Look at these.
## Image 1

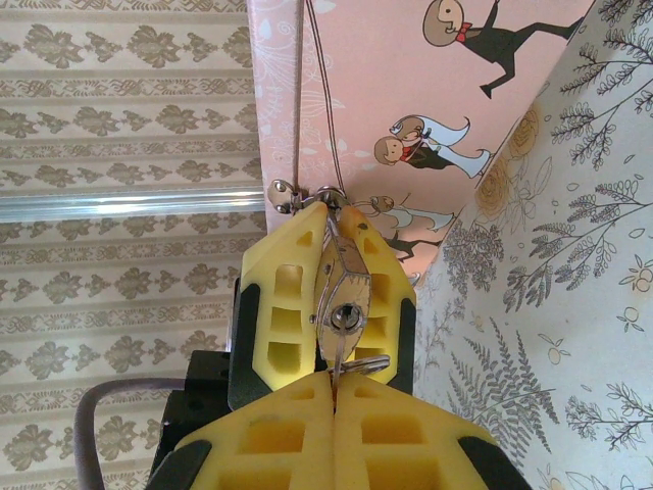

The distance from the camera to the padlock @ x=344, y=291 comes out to 4.3 inches.
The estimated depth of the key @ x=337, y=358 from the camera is 4.5 inches.
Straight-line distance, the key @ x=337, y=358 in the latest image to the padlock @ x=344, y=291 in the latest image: 0.8 inches.
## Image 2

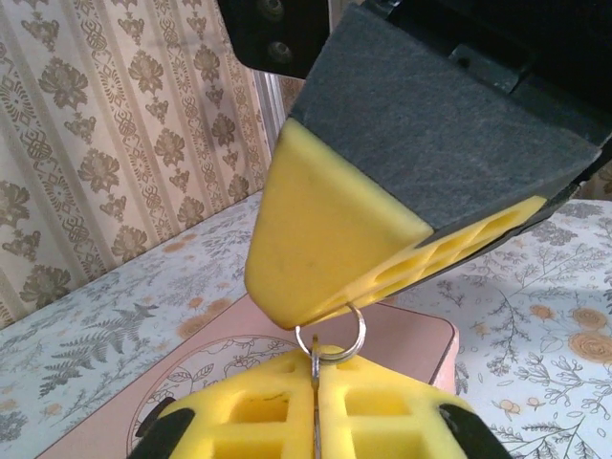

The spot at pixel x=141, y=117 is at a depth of 25.7 inches.
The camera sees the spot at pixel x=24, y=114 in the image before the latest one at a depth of 25.5 inches.
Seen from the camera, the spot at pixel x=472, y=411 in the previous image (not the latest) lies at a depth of 11.0 inches.
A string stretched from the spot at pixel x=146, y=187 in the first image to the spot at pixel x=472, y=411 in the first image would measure 31.1 inches.
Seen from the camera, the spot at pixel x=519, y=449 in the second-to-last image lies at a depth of 8.9 inches.
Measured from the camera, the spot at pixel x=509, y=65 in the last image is 2.8 inches away.
